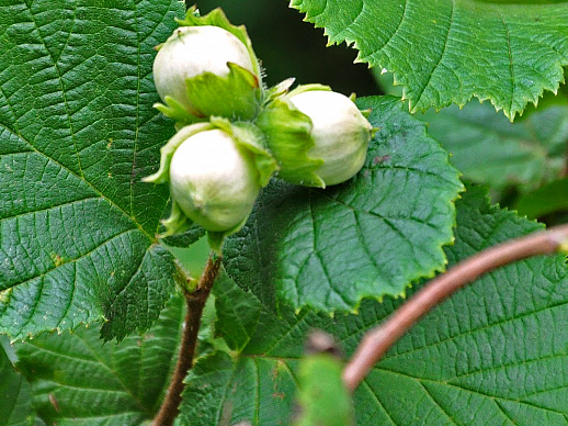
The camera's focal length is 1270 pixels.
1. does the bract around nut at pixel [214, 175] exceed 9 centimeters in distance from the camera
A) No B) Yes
B
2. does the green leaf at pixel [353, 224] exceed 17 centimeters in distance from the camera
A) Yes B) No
A
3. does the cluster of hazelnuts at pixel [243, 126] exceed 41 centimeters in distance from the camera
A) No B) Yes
A
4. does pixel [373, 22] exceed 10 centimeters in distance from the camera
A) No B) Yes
B
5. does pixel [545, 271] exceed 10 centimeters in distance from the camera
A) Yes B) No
A
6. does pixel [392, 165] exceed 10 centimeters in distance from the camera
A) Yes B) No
A
